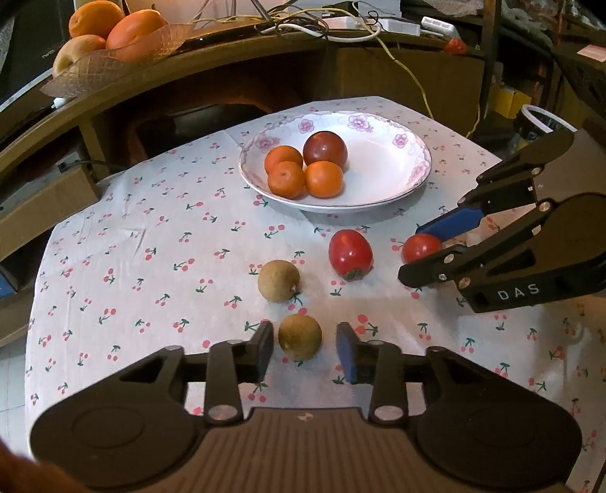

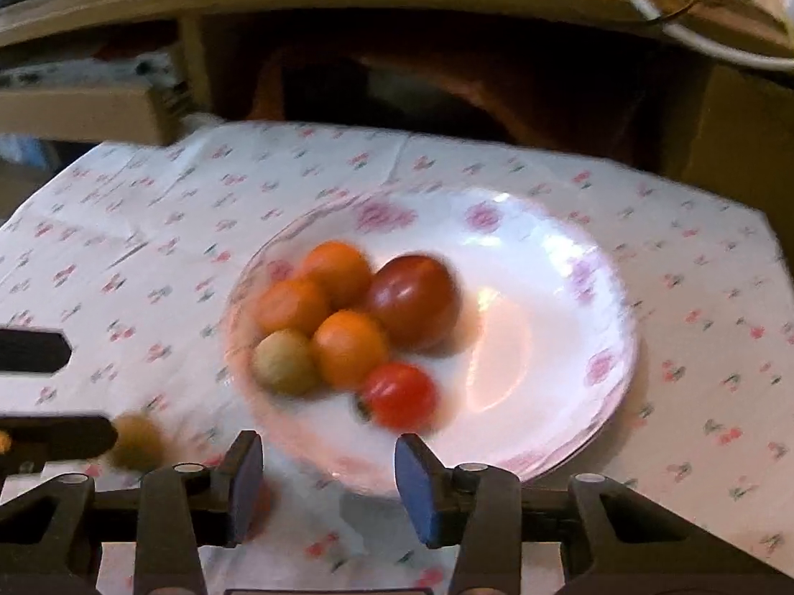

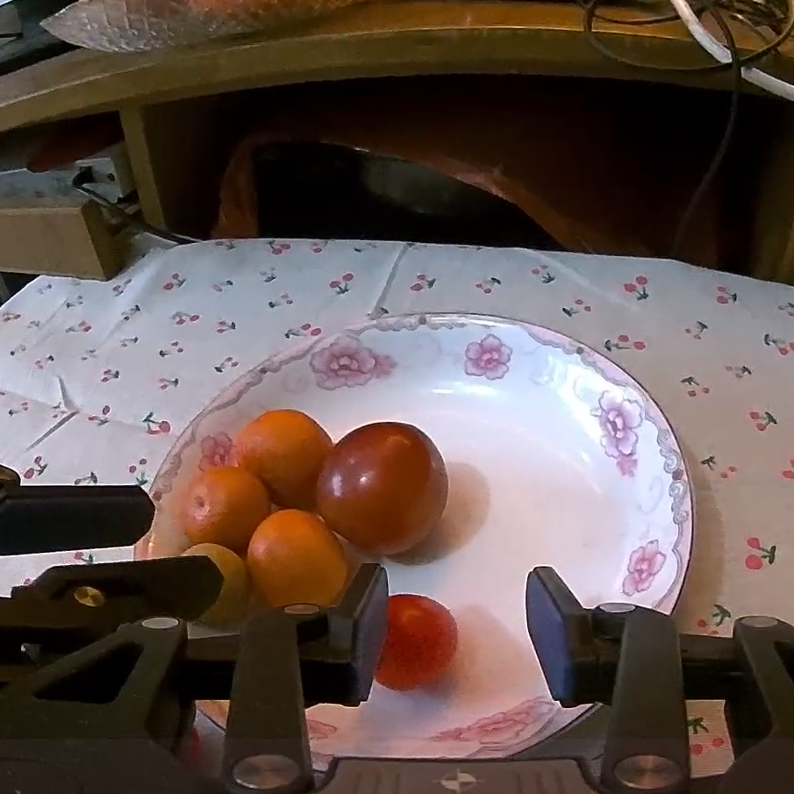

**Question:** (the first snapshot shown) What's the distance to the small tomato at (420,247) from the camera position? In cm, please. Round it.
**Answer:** 18 centimeters.

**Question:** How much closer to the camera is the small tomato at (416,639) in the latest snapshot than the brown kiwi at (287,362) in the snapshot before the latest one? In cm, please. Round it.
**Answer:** 4 centimeters.

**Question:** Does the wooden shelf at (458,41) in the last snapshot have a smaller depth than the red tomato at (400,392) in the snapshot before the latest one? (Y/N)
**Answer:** N.

